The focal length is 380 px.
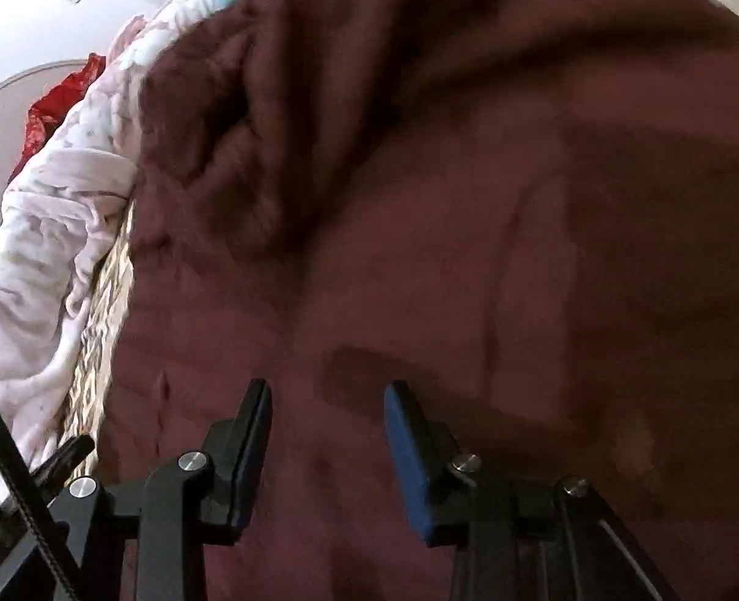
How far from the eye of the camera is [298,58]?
14.6cm

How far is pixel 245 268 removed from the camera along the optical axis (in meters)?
0.197

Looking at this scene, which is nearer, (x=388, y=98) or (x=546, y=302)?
(x=546, y=302)

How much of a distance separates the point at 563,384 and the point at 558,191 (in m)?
0.055

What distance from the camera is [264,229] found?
0.170 meters

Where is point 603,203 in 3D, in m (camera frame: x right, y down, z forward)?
(0.067, -0.027, 0.089)

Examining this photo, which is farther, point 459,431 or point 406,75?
point 406,75

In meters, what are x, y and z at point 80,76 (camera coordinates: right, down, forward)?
(-0.946, -0.762, 0.811)

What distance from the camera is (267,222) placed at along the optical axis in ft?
0.551

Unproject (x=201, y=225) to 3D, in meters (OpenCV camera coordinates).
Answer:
(-0.089, -0.040, 0.184)

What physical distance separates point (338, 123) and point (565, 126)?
90 mm

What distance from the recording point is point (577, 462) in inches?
3.12

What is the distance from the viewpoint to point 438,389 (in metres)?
0.109

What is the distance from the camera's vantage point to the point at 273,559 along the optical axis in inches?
4.79

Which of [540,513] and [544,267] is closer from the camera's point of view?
[540,513]

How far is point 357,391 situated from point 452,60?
0.134 meters

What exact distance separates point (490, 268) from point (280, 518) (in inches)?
4.69

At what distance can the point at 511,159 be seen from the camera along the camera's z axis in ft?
0.368

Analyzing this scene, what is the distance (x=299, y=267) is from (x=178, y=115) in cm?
11.3

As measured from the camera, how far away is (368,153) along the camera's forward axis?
6.16 inches

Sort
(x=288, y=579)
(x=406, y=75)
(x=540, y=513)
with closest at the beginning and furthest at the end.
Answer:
1. (x=540, y=513)
2. (x=288, y=579)
3. (x=406, y=75)

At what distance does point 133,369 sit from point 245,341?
0.153 metres

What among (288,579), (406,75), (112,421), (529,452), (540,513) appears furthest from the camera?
(112,421)
